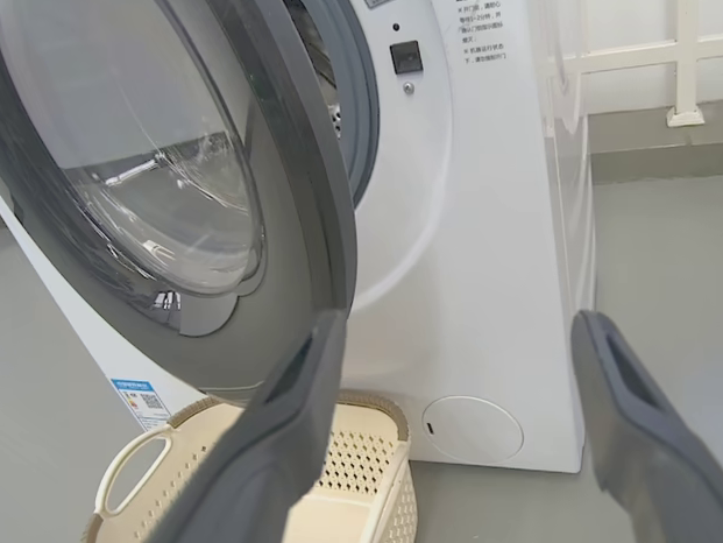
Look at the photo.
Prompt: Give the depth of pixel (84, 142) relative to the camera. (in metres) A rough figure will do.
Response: 0.53 m

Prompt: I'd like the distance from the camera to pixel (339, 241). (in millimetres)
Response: 296 mm

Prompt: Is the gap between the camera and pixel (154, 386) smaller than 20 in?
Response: no

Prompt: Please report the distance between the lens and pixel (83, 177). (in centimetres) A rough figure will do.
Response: 55 cm

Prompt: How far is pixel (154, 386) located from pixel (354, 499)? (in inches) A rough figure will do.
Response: 11 in

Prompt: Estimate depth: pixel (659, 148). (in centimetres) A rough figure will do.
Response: 95 cm

